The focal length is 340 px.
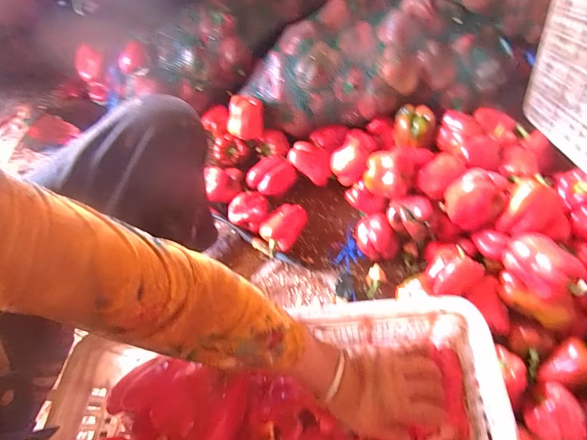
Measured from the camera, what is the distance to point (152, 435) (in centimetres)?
48.3

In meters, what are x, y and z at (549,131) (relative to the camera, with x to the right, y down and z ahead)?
(0.612, -0.213, 0.772)

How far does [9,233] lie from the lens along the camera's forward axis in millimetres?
193

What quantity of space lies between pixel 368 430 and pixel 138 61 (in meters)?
0.92

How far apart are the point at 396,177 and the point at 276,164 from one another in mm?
294

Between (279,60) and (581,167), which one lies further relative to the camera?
(279,60)

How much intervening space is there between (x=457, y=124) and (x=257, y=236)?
1.811 ft

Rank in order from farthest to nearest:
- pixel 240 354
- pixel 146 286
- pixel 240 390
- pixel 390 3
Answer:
pixel 390 3, pixel 240 390, pixel 240 354, pixel 146 286

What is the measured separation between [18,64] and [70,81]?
122mm

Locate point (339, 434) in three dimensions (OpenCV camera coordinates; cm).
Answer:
(5.9, 26.8, 42.7)

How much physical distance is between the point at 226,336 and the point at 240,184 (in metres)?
0.57

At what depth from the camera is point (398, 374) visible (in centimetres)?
41.5

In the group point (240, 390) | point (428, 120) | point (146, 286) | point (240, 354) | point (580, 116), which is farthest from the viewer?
point (428, 120)

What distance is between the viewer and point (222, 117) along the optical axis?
888mm

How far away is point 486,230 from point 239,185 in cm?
57.4

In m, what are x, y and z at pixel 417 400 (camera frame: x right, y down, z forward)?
(0.150, 0.218, 0.403)

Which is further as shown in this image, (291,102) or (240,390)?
(291,102)

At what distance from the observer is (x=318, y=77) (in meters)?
0.85

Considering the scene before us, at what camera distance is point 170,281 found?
0.28 metres

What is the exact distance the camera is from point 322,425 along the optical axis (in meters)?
0.43

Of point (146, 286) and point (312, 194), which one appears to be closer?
point (146, 286)

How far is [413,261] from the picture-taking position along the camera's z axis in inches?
30.53

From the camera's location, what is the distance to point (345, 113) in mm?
907
